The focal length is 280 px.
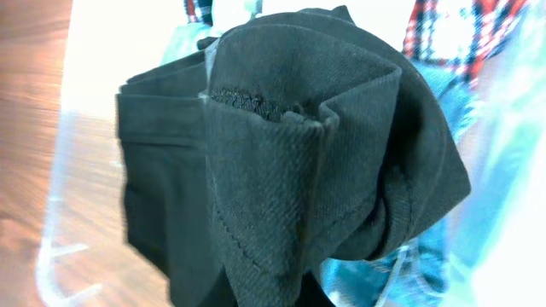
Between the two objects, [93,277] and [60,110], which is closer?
[93,277]

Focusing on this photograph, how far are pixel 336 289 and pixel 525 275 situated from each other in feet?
0.363

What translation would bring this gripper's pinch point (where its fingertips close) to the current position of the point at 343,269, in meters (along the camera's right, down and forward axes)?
(0.045, 0.037, 0.075)

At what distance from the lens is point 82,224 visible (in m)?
0.399

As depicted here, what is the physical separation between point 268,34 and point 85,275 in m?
0.463

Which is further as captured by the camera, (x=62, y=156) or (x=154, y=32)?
(x=62, y=156)

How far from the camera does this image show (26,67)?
1.571 feet

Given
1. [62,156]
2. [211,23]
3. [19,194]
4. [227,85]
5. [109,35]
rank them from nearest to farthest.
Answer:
[227,85]
[211,23]
[109,35]
[62,156]
[19,194]

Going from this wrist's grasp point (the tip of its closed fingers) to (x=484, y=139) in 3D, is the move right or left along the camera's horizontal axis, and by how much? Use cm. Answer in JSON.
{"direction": "right", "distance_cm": 13.6}

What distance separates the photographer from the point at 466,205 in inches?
7.00

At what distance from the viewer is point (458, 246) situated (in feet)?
0.589

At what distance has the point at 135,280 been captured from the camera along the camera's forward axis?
0.348m

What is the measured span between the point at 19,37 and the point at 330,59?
0.650 metres

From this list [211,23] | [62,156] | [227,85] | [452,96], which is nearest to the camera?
[227,85]

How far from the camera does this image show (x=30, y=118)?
470mm

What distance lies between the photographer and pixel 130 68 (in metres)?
0.358

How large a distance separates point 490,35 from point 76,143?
48.9cm

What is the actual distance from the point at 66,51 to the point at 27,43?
0.122 m

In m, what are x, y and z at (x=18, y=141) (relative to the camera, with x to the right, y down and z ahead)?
(-0.448, -0.020, 0.488)

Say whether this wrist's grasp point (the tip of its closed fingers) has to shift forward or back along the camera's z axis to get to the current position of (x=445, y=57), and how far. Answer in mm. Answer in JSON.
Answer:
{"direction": "forward", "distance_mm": 69}

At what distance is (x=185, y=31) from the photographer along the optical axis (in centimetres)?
22.2

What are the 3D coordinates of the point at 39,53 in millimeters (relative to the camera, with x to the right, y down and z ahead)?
(-387, -166, 459)

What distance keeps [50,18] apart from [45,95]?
0.410 ft

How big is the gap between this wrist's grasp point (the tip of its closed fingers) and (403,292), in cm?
12.3

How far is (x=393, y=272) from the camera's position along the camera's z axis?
16.6cm

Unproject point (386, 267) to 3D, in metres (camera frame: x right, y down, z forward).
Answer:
(0.069, 0.069, 0.165)
